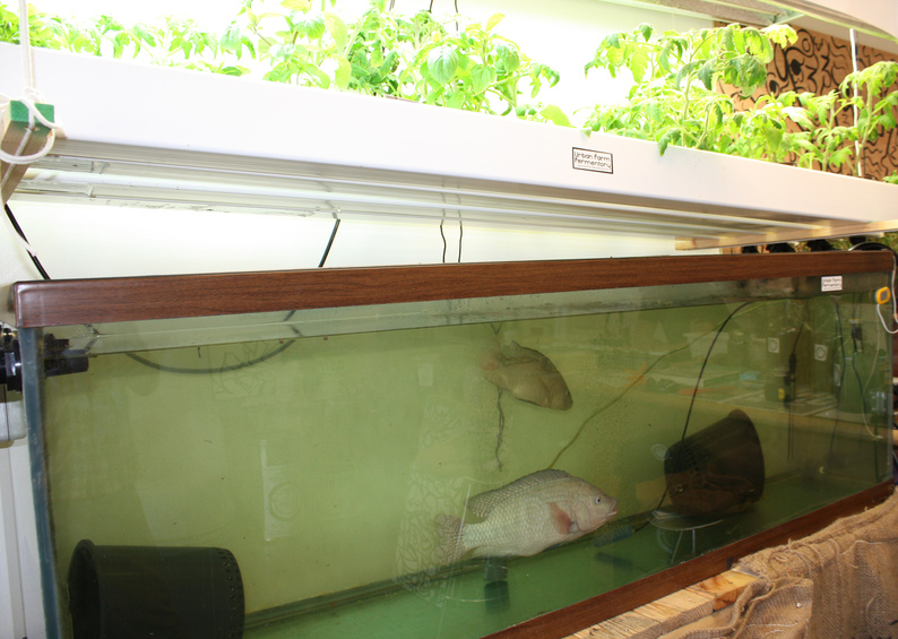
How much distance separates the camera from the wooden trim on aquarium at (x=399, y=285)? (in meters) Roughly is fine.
about 1.38 m
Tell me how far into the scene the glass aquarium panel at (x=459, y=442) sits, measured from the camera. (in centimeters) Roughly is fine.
about 154 cm
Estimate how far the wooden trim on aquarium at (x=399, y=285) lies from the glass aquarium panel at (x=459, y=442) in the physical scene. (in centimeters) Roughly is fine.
about 37 cm
